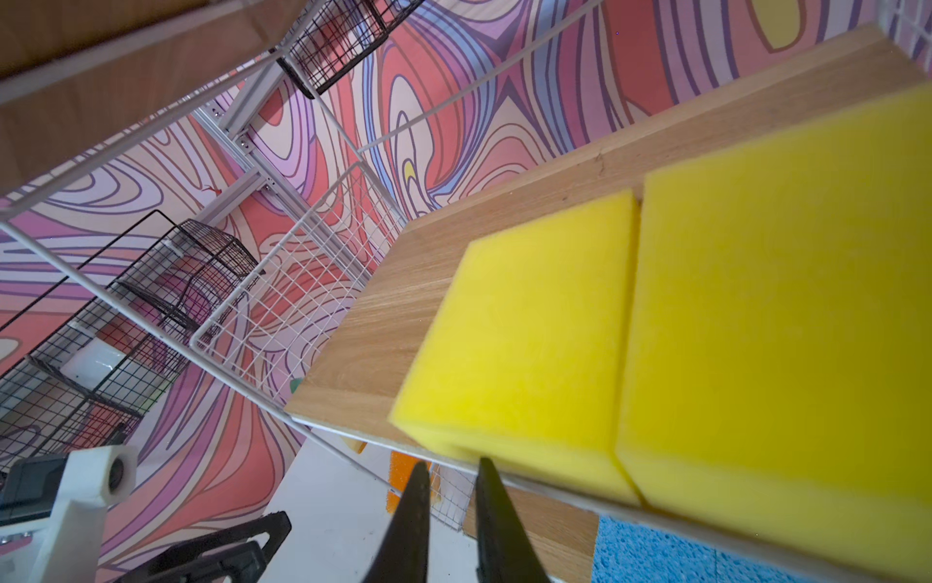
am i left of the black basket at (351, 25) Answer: no
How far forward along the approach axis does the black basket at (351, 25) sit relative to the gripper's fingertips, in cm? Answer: 40.0 cm
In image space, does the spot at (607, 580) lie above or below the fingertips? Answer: below
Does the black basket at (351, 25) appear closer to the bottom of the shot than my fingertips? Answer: no
